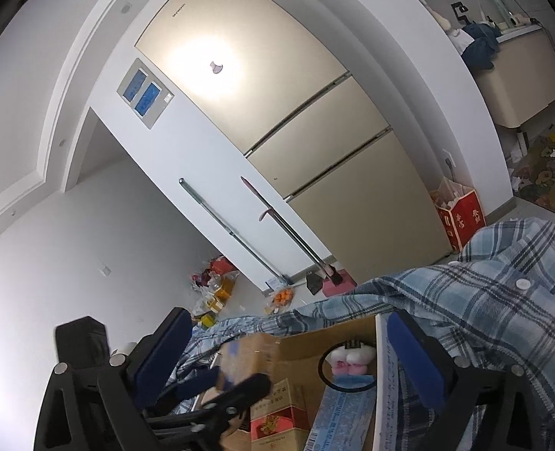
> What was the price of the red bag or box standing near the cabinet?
The photo does not show its price.
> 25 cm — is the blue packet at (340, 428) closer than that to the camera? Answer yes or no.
yes
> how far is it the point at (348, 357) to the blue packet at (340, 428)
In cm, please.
about 6.0 cm
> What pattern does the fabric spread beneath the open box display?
A plaid or checked pattern.
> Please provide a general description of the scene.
The tilted view shows an open box holding several items, resting on a cloth-covered surface, with black gripper parts visible in the foreground. Behind it are a pale panelled cabinet, a white wall and a cluster of colourful items. A red bag or box stands farther back on the right.
